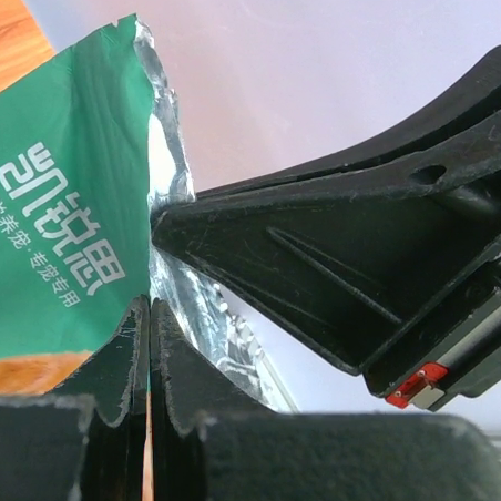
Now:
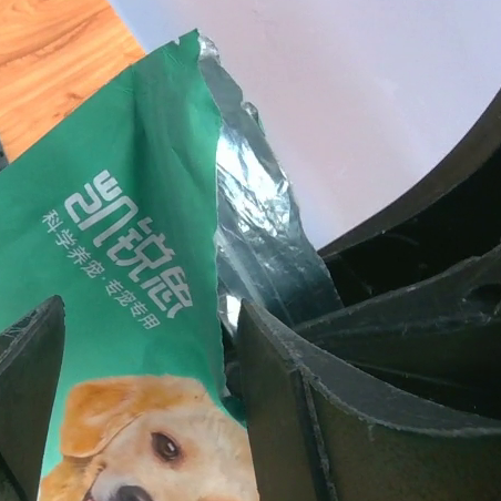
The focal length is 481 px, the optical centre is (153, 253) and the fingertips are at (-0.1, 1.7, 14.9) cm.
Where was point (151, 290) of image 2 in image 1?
[73, 266]
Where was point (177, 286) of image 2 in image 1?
[99, 261]
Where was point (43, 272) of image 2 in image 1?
out of view
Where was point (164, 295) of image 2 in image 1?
[85, 271]
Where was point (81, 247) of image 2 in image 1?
[10, 216]
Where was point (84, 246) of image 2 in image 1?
[13, 215]
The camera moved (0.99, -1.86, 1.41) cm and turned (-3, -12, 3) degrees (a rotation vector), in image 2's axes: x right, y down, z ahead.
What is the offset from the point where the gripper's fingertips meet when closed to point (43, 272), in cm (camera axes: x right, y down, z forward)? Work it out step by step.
Match in image 1: out of view, so can't triangulate
Depth ≈ 15.8 cm
Right of the camera = (x - centre x) · depth / focal length = (43 - 153) · 15.8 / 481 = -3.6 cm
Down from the camera = (y - centre y) · depth / focal length = (272 - 253) · 15.8 / 481 = 0.6 cm
Offset = (right, down, depth) - fingertips = (-3.6, 0.6, 15.8) - (-0.1, 1.7, 14.9) = (-3.5, -1.1, 0.9) cm
Is that point where the fingertips would close? maybe
